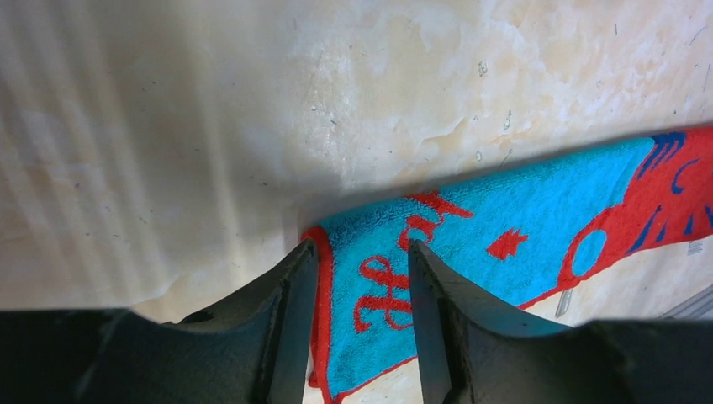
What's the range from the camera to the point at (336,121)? 15.0 centimetres
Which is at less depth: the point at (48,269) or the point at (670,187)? the point at (48,269)
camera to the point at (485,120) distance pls 19.1 centimetres
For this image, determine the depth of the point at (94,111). 11.0 centimetres
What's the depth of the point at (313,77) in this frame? 13.8 centimetres
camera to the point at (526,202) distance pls 22.4 centimetres
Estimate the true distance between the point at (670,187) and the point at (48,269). 44.3 centimetres
